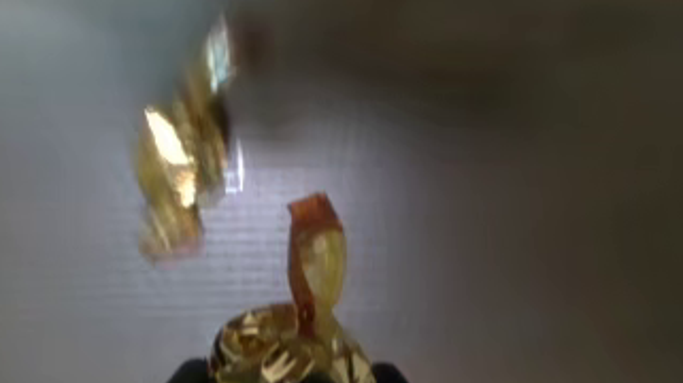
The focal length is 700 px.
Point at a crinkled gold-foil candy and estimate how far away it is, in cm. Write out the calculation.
Location: (188, 171)
Opposite edges: (140, 140), (228, 138)
Size in the image = √((228 − 140)² + (140 − 138)²) = 88 px
Actual size ≈ 2.1 cm
Depth = focal length × actual size / size in the image = 700 × 2.1 / 88 = 16.7 cm
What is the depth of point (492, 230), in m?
0.181
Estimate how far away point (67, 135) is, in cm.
16.8
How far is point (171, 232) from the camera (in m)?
0.177
